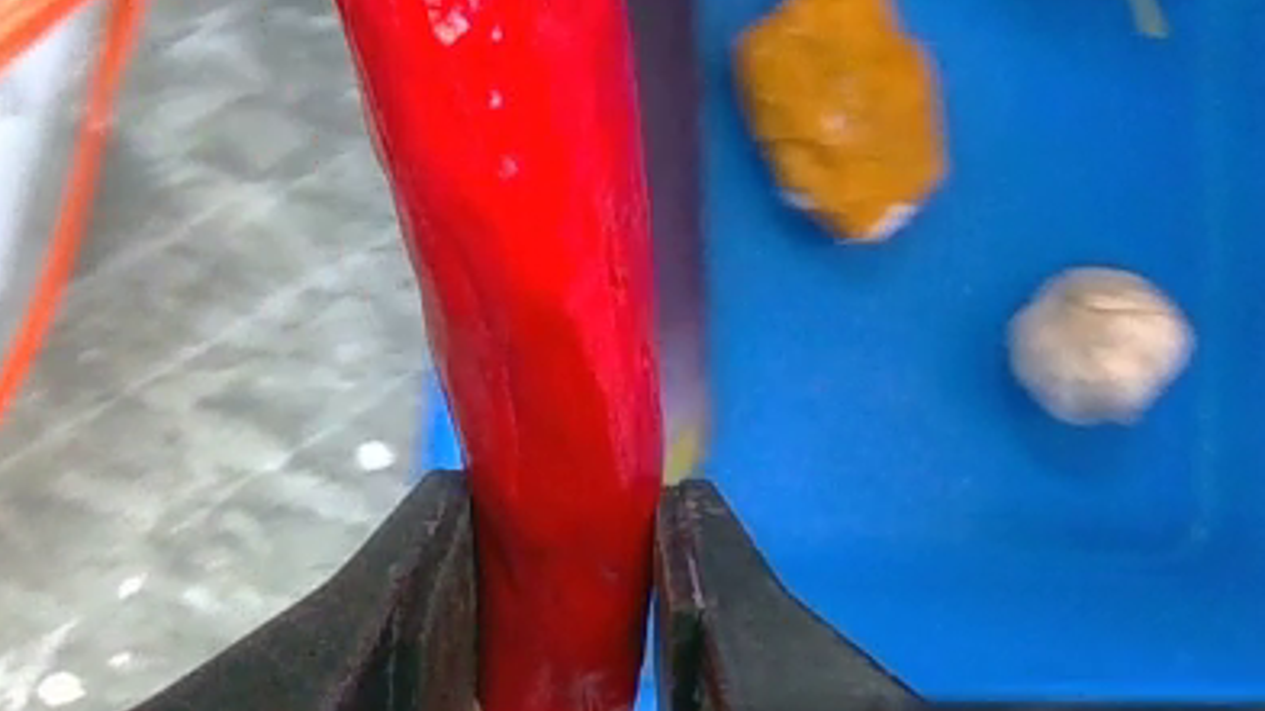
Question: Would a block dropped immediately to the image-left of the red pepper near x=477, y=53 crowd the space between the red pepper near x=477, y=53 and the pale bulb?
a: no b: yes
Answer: a

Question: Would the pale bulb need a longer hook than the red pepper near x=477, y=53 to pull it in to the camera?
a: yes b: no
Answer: a

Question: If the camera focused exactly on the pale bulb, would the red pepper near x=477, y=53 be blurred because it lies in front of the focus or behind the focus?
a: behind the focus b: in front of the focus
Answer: b

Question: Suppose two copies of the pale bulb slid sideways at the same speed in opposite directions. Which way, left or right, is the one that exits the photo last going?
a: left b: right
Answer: a

